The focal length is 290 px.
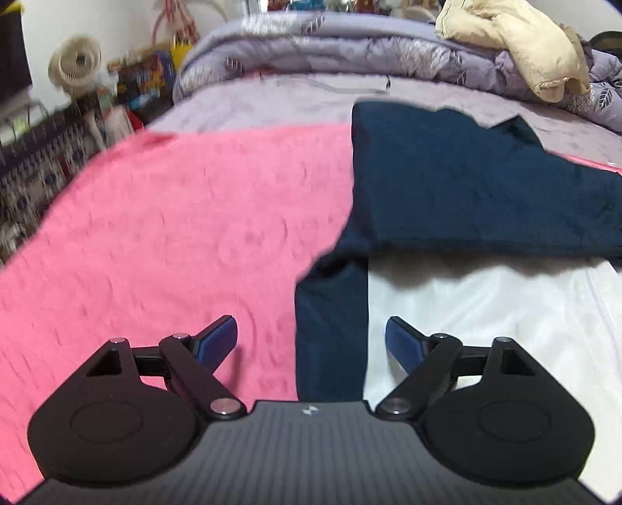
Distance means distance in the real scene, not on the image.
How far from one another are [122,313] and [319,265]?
0.508 ft

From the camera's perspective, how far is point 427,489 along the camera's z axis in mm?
35

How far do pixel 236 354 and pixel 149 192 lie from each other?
267mm

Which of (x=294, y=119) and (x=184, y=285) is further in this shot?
(x=294, y=119)

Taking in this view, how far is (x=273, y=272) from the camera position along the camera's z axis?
8.21 inches

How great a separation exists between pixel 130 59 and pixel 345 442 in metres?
2.224

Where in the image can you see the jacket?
[466, 182]

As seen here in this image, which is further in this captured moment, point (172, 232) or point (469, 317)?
point (172, 232)

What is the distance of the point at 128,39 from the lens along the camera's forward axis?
1404 millimetres

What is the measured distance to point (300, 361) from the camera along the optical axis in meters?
0.144

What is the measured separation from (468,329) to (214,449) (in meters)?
0.145

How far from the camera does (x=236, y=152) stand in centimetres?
38.1

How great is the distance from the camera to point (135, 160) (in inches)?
15.61

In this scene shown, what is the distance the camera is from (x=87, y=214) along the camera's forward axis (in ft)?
0.976

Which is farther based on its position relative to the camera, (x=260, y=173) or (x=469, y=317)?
(x=260, y=173)

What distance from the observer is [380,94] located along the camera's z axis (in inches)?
23.23

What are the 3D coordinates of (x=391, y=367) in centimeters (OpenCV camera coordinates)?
(4.0, 5.8, 13.6)

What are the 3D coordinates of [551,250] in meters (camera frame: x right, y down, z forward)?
(0.176, -0.002, 0.160)
